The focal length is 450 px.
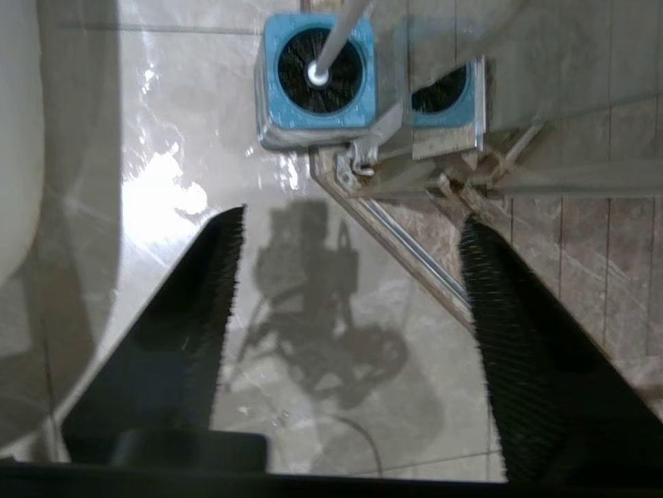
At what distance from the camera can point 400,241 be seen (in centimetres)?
59.4

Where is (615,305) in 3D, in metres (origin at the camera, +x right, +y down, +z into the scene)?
(0.441, 0.088, 0.710)

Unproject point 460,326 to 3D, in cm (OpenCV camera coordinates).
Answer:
(19.0, 11.5, 66.8)

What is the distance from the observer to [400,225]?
59.1cm

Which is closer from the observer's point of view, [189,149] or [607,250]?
[189,149]

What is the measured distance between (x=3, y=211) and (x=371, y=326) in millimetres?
463

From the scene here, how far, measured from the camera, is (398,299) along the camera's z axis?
25.21 inches

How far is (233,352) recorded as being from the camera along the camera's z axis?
0.584 m

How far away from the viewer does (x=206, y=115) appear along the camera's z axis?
0.544 m

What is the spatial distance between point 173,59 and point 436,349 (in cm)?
52.8

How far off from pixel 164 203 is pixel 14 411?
323 mm

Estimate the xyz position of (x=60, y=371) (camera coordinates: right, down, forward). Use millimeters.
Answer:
(-344, 154, 542)

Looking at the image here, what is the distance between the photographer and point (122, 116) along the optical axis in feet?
1.701

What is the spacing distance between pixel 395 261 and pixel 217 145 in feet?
0.944

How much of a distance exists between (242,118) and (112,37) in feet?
0.571

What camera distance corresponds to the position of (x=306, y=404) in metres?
0.618

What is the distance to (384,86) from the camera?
418mm

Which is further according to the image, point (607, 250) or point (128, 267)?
point (607, 250)

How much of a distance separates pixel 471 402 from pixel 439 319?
0.145 metres

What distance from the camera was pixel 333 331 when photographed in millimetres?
621

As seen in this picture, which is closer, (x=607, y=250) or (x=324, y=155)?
(x=324, y=155)
